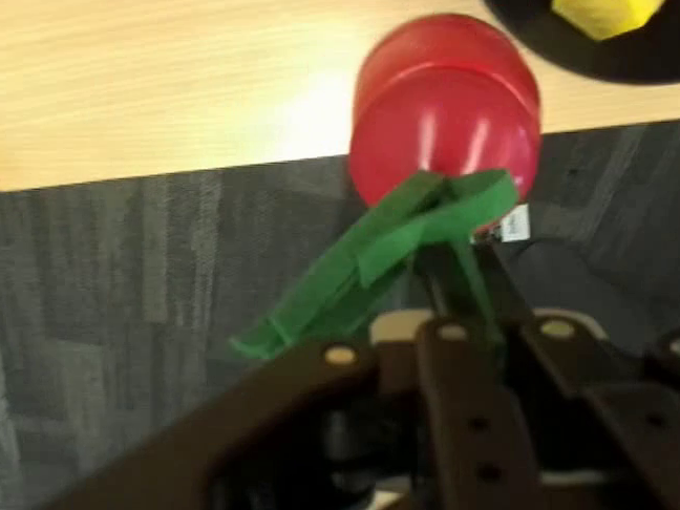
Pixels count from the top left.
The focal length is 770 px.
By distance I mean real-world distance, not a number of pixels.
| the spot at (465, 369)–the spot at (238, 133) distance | 34 cm. |
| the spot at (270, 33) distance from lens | 39 cm. |
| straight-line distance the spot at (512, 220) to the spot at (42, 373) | 125 cm. |
